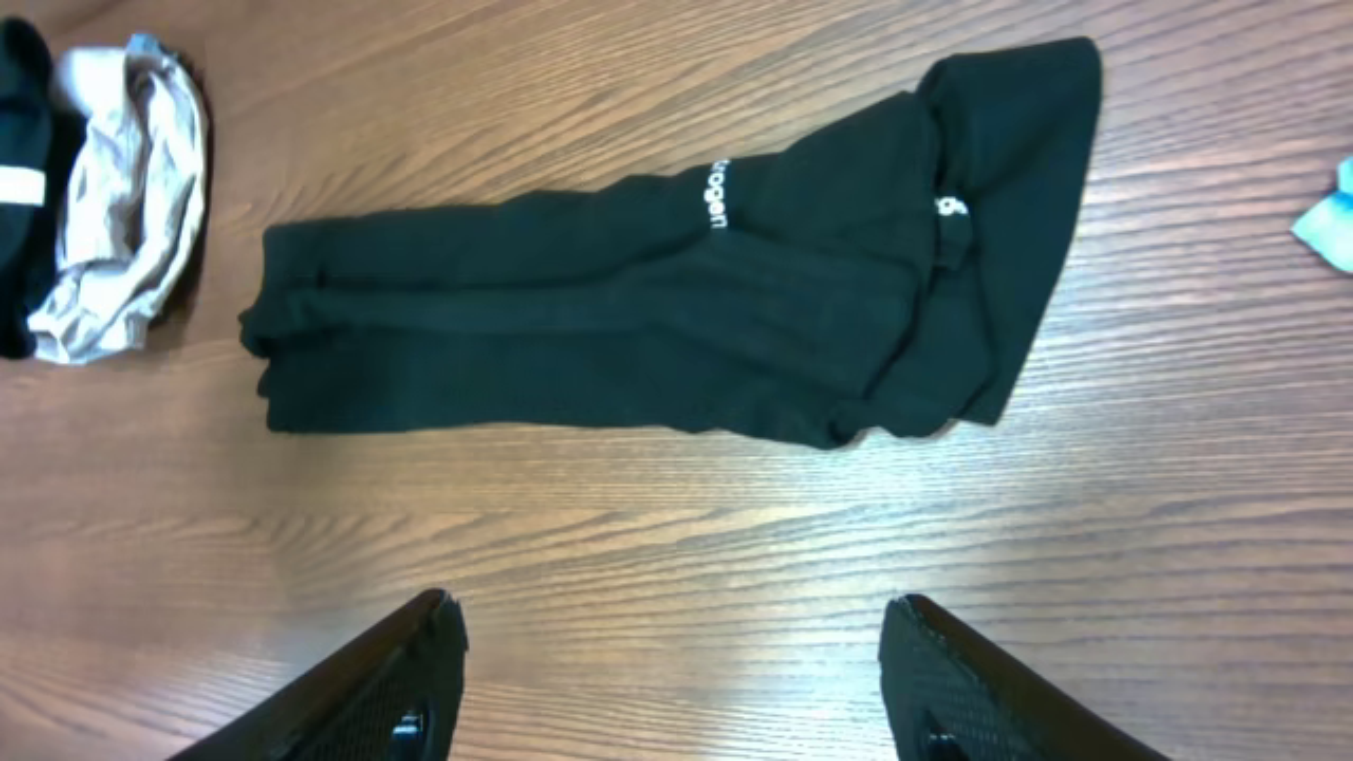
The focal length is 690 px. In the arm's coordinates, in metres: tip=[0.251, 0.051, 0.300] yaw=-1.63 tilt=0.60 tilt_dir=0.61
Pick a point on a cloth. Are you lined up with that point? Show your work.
Cloth: pixel (800, 307)
Going straight down, the gripper lands at: (890, 457)
Gap right in the image ≈ -0.040 m
Gap up in the image ≈ 0.080 m
Image right, in the arm's axes = (cos(yaw), sin(yaw)) = (cos(-1.63), sin(-1.63)) = (-0.059, -0.998)
Image up, in the arm's axes = (-sin(yaw), cos(yaw)) = (0.998, -0.059)
Move = gap right × image right + gap up × image up = -0.040 × (-0.059, -0.998) + 0.080 × (0.998, -0.059) = (0.082, 0.035) m
New position = tip + move = (0.251, 0.051) + (0.082, 0.035) = (0.333, 0.086) m
Distance to move = √(0.082² + 0.035²) = 0.089 m
Lined up (within 0.02 m)? 0.089 ≥ 0.02, so no
